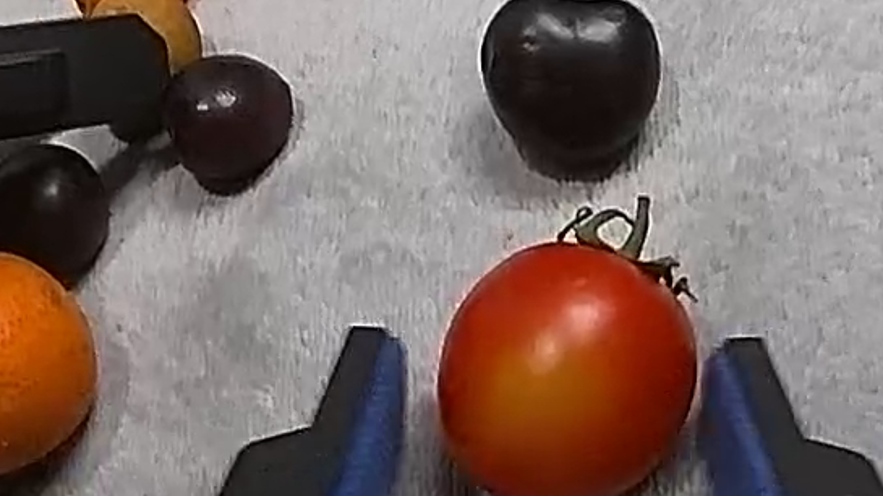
Input: If the image were rotated 180 degrees, which side of the red cherry tomato located at (x=566, y=384) would the dark cherry located at (x=224, y=106) be on, left or right?
Output: right
Input: In standard pixel coordinates, does the dark cherry located at (x=224, y=106) have a smaller x-coordinate than the red cherry tomato located at (x=566, y=384)?
Output: yes
